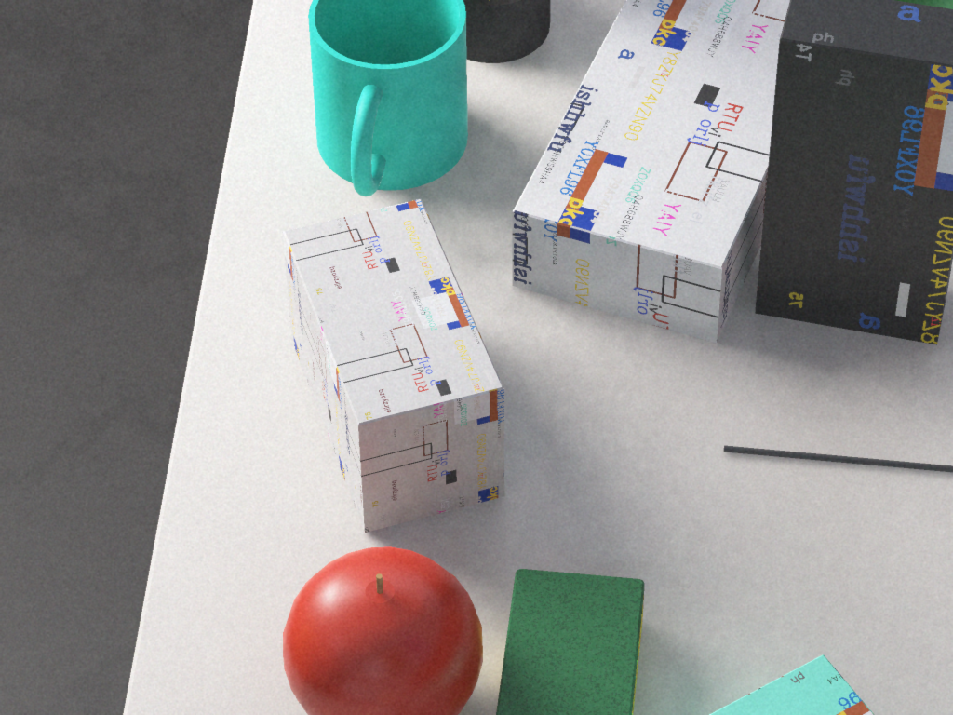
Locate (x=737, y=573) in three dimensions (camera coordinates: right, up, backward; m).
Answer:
(0.115, -0.095, -1.318)

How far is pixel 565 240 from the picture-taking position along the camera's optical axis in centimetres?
139.5

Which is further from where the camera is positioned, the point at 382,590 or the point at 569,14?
the point at 569,14

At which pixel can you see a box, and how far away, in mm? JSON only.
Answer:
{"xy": [659, 168], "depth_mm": 1412}

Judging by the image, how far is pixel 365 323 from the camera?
1316 millimetres

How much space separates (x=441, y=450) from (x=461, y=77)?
229 millimetres

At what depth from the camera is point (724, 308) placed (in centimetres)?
140.2

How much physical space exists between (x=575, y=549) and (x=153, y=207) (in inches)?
44.62

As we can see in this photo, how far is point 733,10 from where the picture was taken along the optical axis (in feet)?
4.871

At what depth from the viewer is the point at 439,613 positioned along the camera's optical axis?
3.991 ft

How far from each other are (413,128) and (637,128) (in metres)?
0.109

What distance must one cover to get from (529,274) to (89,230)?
40.12 inches

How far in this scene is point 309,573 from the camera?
1320 mm

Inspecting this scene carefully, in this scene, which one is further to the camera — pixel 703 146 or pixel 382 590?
pixel 703 146

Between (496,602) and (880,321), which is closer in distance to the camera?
(496,602)

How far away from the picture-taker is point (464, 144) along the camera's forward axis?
1493 mm

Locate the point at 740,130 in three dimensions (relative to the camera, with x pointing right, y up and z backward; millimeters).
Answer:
(126, 109, -1428)

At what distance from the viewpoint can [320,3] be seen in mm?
1452
